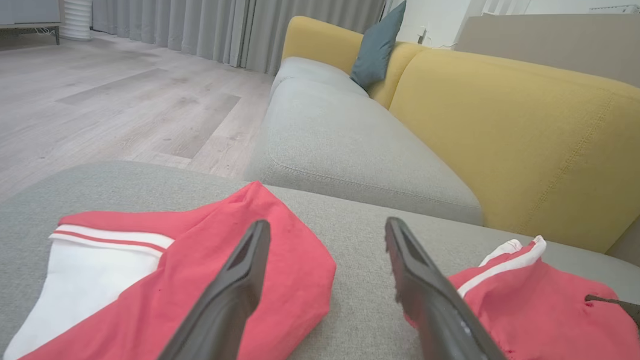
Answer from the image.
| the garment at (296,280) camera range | 0.213 metres |
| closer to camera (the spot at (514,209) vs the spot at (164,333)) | the spot at (164,333) |
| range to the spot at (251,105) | 2.171 metres |
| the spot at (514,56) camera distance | 1.223 metres |
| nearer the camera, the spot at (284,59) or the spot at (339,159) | the spot at (339,159) |
